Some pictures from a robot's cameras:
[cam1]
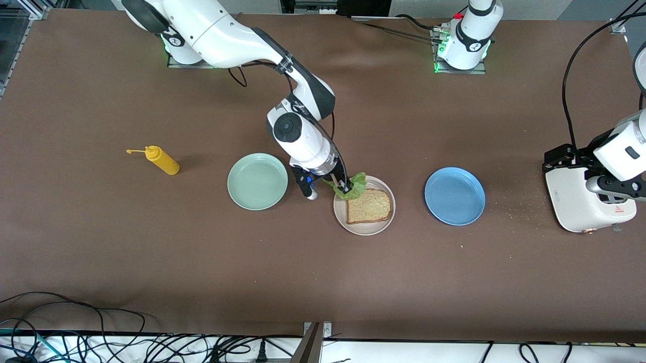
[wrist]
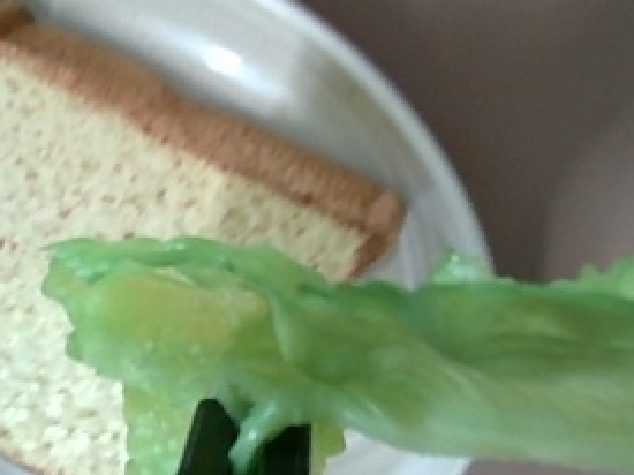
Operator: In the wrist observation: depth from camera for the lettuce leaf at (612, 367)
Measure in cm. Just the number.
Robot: 14.2
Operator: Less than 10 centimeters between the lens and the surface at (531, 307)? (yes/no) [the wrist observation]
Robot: No.
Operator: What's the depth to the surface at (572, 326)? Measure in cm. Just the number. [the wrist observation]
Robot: 14.4
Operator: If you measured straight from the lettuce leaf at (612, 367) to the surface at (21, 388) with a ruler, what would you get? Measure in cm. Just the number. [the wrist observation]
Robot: 18.9
